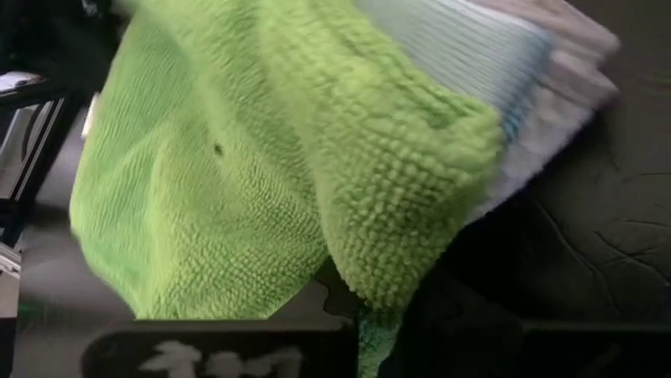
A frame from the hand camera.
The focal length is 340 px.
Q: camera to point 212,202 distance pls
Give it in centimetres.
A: About 12.5 centimetres.
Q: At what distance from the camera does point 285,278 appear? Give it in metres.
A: 0.107 metres.
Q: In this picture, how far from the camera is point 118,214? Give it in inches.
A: Its depth is about 5.7 inches.
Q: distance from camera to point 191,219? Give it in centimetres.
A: Approximately 12.6 centimetres.
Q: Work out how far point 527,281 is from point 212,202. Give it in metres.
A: I get 0.103 metres.
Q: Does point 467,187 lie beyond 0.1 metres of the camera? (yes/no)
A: no
